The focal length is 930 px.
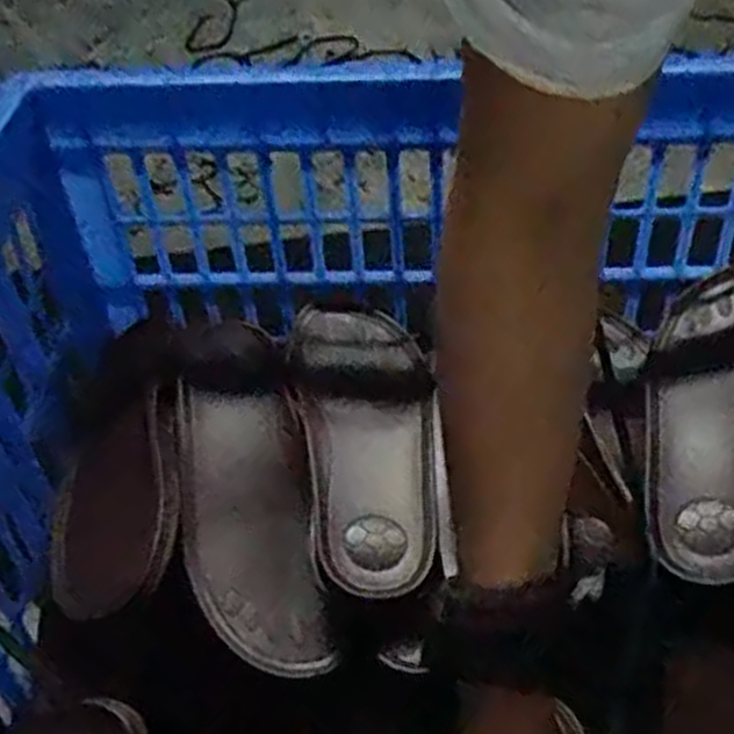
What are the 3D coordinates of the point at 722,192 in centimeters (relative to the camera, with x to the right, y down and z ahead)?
(24.9, -12.2, 64.1)

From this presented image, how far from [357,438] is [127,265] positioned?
0.804 feet

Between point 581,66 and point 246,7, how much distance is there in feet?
5.289

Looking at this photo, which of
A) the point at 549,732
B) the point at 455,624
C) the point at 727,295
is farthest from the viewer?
the point at 727,295

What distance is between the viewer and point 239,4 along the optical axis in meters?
1.764

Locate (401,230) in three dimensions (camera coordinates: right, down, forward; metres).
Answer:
(0.025, -0.102, 0.689)

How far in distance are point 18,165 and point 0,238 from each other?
0.048m

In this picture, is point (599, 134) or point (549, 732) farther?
point (549, 732)

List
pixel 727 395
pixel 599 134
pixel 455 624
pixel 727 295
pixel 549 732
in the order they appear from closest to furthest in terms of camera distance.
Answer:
pixel 599 134 < pixel 549 732 < pixel 455 624 < pixel 727 395 < pixel 727 295

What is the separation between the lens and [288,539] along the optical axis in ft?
1.983

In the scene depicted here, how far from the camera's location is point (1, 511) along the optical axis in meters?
0.599

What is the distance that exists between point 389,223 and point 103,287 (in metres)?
0.221

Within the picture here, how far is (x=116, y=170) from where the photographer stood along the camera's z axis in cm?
65.8

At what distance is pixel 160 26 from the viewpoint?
1689mm

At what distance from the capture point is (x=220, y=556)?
59.7 cm

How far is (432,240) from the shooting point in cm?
69.2

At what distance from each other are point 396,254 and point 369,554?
0.242m

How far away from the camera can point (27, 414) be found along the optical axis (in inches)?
24.87

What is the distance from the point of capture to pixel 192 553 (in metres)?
0.598

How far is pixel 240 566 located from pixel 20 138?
0.308 meters

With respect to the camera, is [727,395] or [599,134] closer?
[599,134]

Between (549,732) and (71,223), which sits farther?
(71,223)

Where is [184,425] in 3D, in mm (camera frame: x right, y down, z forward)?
(-125, 40, 639)
